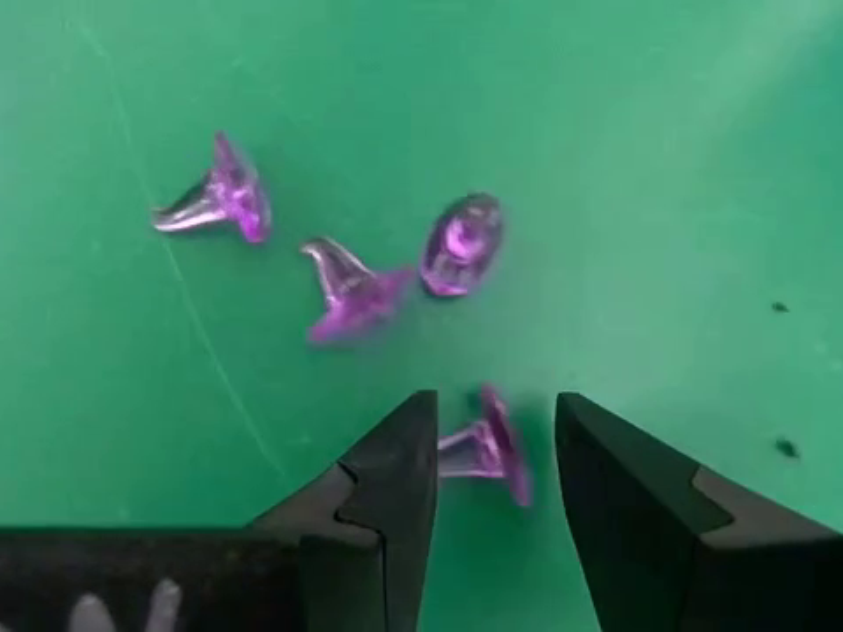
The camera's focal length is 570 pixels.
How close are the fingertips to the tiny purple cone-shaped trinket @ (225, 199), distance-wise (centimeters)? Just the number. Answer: 7.2
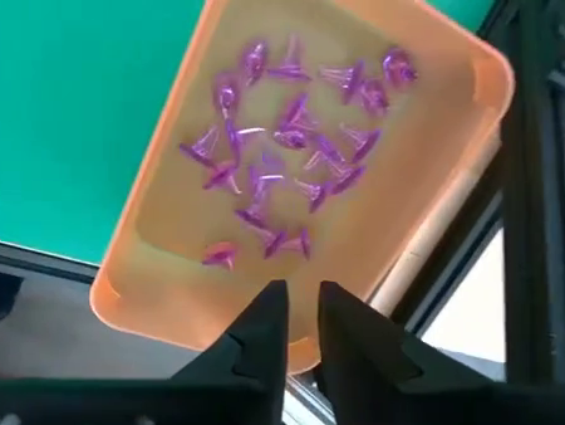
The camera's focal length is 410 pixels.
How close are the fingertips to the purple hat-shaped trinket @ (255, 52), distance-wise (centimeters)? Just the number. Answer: 15.2
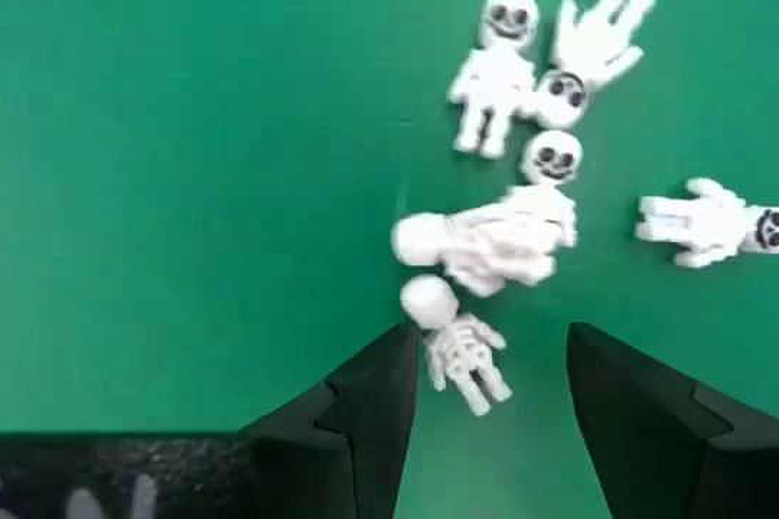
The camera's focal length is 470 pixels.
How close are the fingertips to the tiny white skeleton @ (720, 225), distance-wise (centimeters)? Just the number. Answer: 5.9
